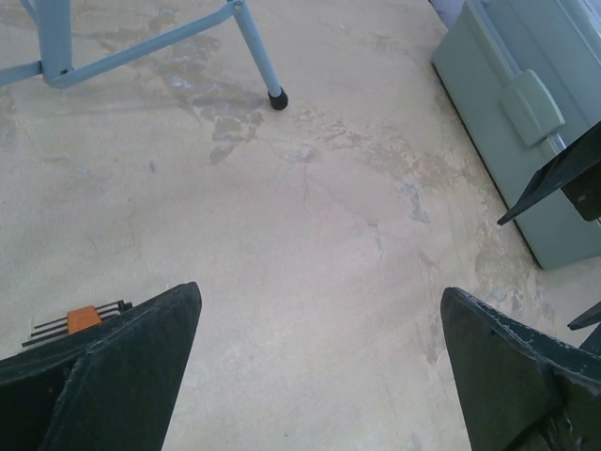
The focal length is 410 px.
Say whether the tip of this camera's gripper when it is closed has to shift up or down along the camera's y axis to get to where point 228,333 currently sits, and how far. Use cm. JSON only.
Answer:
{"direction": "down", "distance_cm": 6.1}

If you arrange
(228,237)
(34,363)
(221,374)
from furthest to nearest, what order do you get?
1. (228,237)
2. (221,374)
3. (34,363)

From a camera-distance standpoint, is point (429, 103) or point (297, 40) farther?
point (429, 103)

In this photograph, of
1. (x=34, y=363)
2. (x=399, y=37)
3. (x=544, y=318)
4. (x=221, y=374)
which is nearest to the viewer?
(x=34, y=363)

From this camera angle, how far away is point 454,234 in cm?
49.9

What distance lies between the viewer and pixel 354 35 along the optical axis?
1.981 feet

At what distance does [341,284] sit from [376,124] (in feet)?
0.793

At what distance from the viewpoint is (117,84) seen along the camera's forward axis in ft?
1.284

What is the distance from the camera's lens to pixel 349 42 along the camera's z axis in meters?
0.590

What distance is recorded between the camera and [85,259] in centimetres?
31.1

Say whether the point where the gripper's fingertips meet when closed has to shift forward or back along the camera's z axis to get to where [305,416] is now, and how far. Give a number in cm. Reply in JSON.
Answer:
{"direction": "forward", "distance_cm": 17.6}

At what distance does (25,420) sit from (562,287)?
2.106ft

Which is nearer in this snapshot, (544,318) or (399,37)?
(544,318)

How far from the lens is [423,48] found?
0.679 metres

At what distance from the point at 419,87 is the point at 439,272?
0.316 metres

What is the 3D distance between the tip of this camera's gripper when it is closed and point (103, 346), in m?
0.074

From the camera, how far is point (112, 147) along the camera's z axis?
1.182ft

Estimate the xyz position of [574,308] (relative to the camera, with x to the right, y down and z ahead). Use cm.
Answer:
(39.1, 11.9, 54.0)

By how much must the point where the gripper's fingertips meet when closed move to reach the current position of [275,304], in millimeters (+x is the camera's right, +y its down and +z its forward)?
(-28, 44, 209)

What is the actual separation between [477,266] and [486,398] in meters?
0.431

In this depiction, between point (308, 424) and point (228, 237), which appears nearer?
point (308, 424)

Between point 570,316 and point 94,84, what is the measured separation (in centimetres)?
63.5

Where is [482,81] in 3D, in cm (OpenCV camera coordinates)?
(26.7, -21.2, 57.2)

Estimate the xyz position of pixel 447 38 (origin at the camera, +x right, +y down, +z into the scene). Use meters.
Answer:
(0.234, -0.297, 0.624)

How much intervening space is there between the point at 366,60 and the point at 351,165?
209mm

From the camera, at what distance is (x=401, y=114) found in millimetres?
564

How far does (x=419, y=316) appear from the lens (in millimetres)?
417
